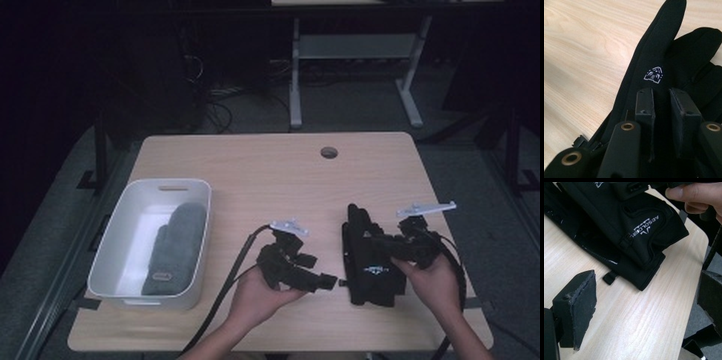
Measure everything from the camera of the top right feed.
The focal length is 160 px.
What's the range from the camera to the black glove at (662, 55)? Tell me briefly.
Answer:
Looks like 10.1 cm.
how much behind the point at (706, 70) is the point at (574, 79)
Tell me briefly.
Answer:
Roughly 8.1 cm.
Pick the farther one: the point at (582, 58) or the point at (688, 160). Tell me briefly.
Answer:
The point at (582, 58) is further away.
Say how far the point at (706, 70) is from the black glove at (662, 55). Tell me briefly.
Answer:
Around 5.6 cm, point to point.
From the camera, how far is the point at (713, 126)? Tell me briefly.
Answer:
6.7 cm.
Compute the norm of the vector from the point at (574, 79) to the point at (713, 126). Tell me briefly.
Answer:
roughly 18.8 cm
Depth of the point at (705, 18) from the viewer? Tell me briefly.
Answer:
Its depth is about 20.4 cm.
